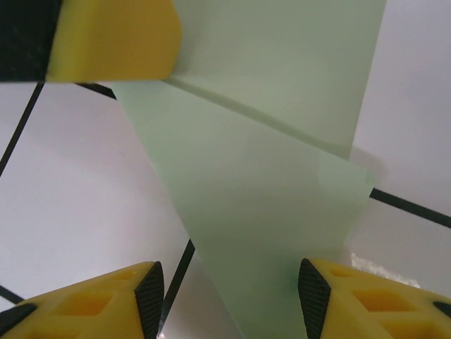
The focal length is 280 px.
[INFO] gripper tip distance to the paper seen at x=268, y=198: 3.3cm.
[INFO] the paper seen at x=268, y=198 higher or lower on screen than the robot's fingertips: Higher.
